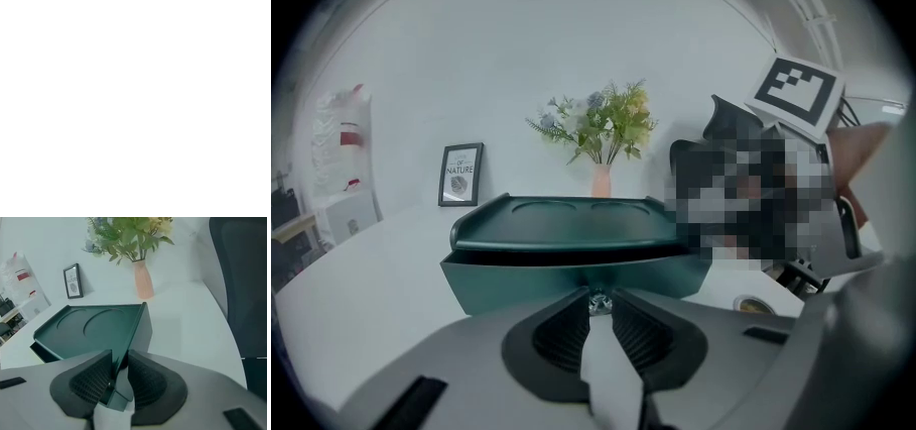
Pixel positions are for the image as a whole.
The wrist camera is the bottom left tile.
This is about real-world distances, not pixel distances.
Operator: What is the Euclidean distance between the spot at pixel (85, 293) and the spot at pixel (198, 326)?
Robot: roughly 599 mm
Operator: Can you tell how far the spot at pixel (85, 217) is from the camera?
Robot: roughly 258 mm
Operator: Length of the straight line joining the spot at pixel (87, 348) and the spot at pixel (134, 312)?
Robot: roughly 91 mm
